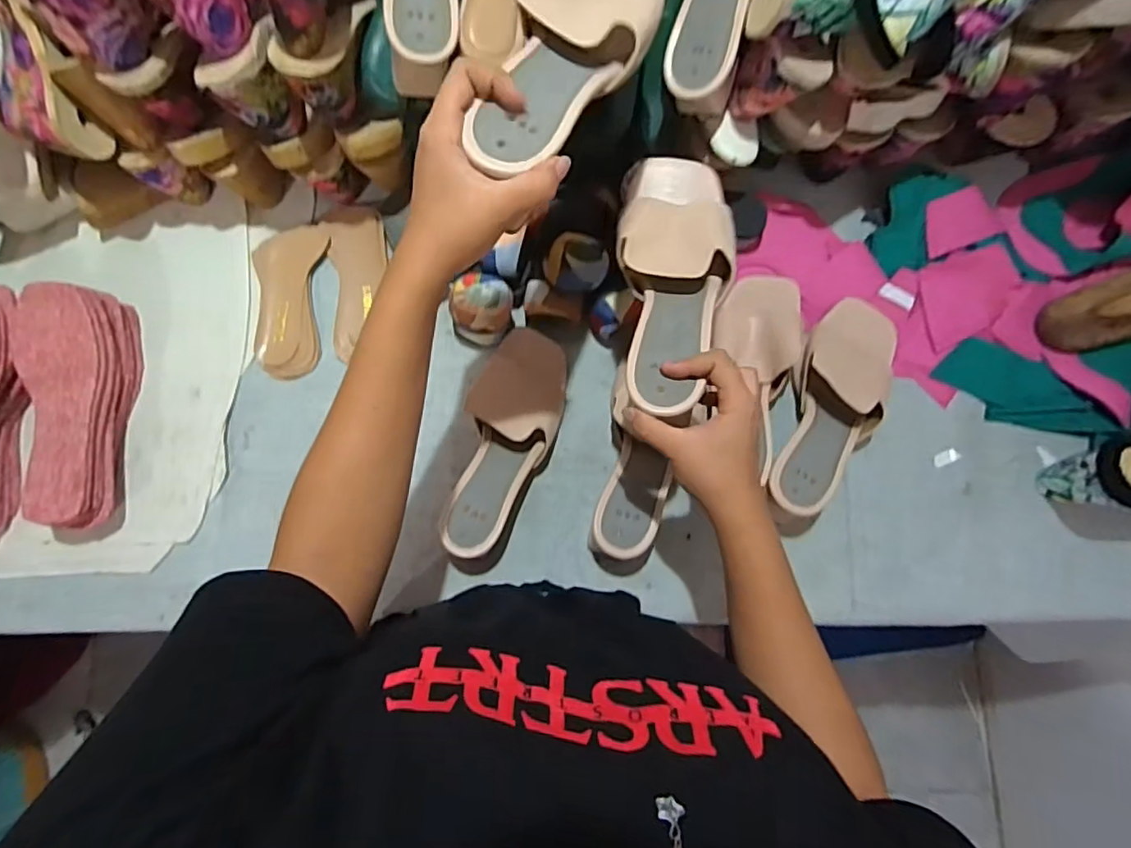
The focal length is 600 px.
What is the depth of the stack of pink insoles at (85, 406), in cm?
61.0
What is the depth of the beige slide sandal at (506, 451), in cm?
58.5
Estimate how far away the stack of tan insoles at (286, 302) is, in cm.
64.3
